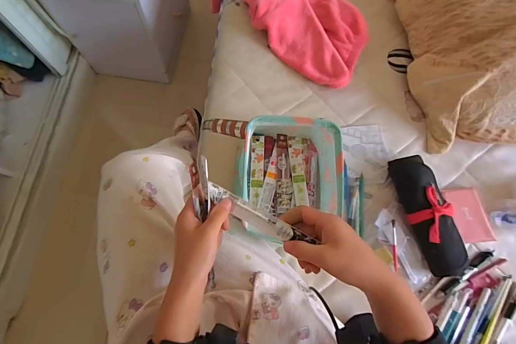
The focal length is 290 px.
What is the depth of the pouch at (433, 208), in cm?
53.1
